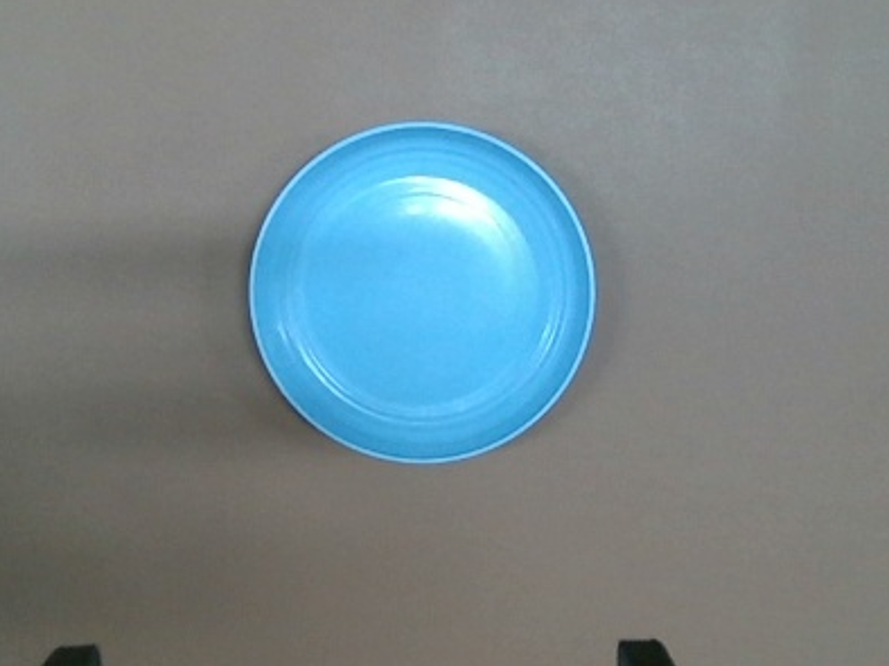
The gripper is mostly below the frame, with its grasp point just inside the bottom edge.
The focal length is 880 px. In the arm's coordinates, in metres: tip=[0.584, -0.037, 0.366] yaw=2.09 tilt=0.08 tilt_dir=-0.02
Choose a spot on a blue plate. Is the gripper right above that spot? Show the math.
Blue plate: pixel (423, 294)
Going straight down, the gripper lands at: (421, 322)
Offset right in the image ≈ 0.001 m
Offset up in the image ≈ 0.016 m
Image right, in the arm's axes = (cos(yaw), sin(yaw)) = (cos(2.09), sin(2.09)) = (-0.496, 0.868)
Image up, in the arm's axes = (-sin(yaw), cos(yaw)) = (-0.868, -0.496)
Move = offset right * image right + offset up * image up = 0.001 * (-0.496, 0.868) + 0.016 * (-0.868, -0.496) = (-0.014, -0.007) m
New position = tip + move = (0.584, -0.037) + (-0.014, -0.007) = (0.570, -0.044) m
Distance to move = sqrt((-0.014)^2 + (-0.007)^2) = 0.016 m
Lined up (within 0.02 m)? 0.016 < 0.02, so yes
